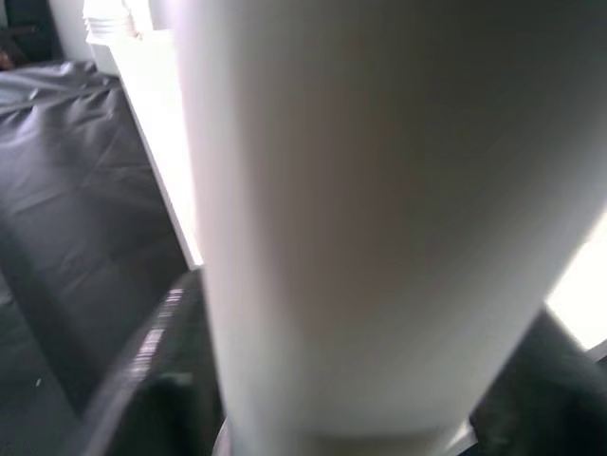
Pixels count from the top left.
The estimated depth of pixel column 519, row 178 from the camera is 44 mm.
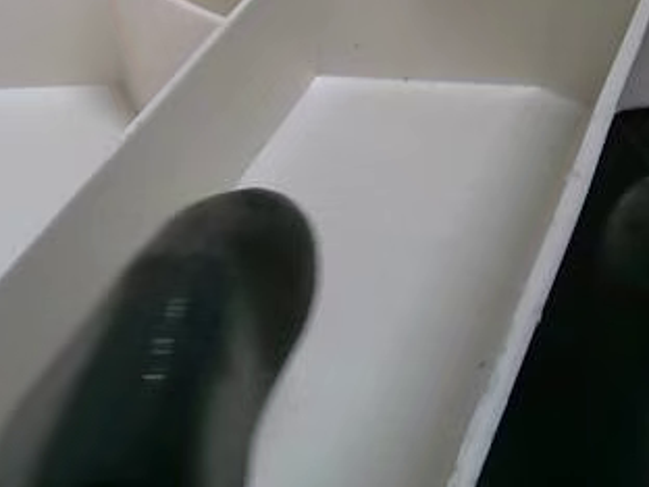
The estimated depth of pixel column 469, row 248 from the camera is 167 mm.
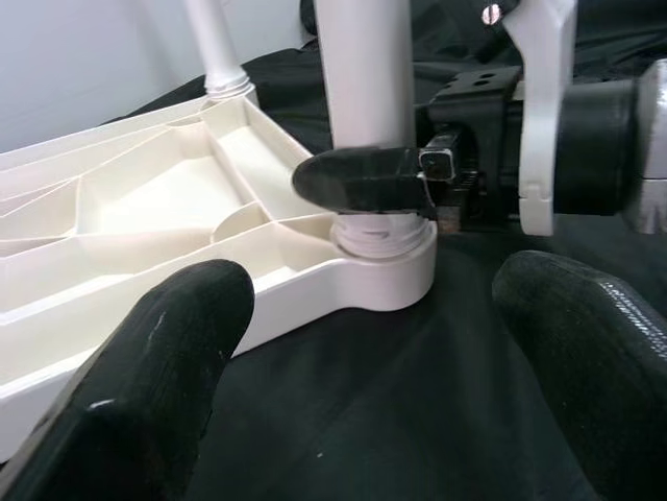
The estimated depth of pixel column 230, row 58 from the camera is 408 mm.
